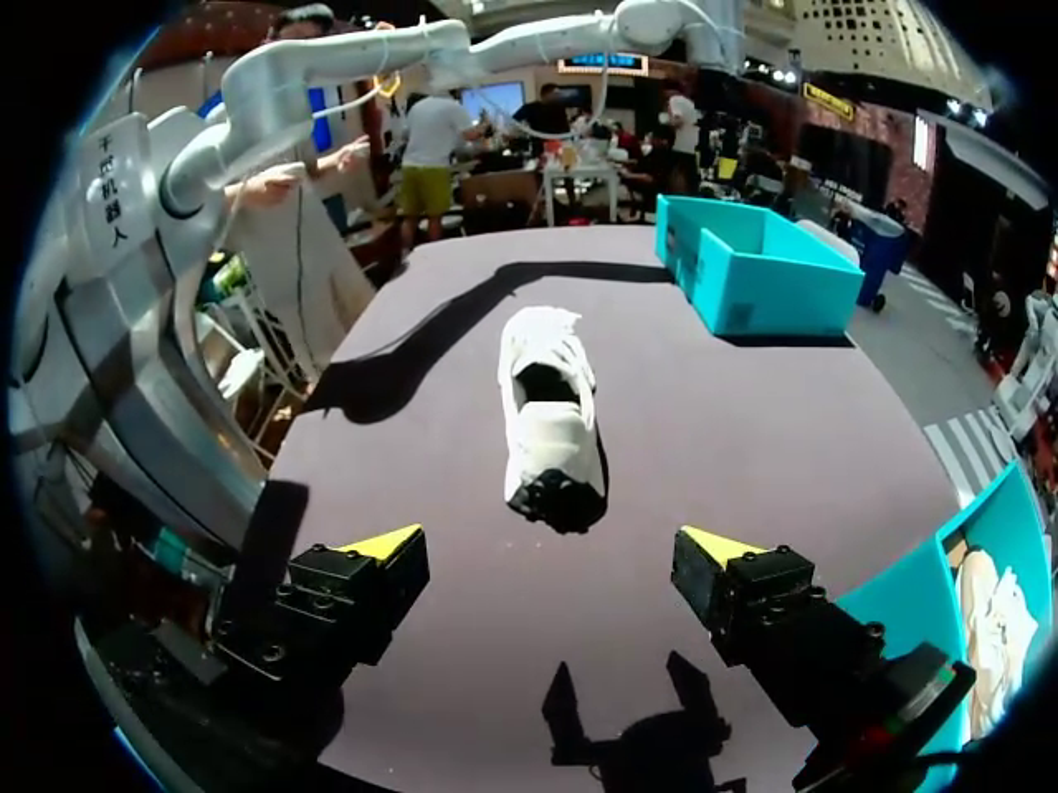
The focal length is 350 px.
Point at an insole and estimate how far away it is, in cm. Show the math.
Position in the image: (541, 380)
Edges: (519, 381), (567, 383)
Span in pixels = √((567 − 519)² + (383 − 381)²) = 48 px
Real span ≈ 4.5 cm
Depth = focal length × real span / span in pixels = 350 × 4.5 / 48 = 32.8 cm
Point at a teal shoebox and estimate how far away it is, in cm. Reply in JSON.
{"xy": [751, 271], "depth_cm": 40.7}
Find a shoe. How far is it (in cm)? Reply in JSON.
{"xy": [556, 483], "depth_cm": 25.9}
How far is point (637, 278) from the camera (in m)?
0.643
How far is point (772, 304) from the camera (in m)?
0.444
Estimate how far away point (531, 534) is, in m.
0.300
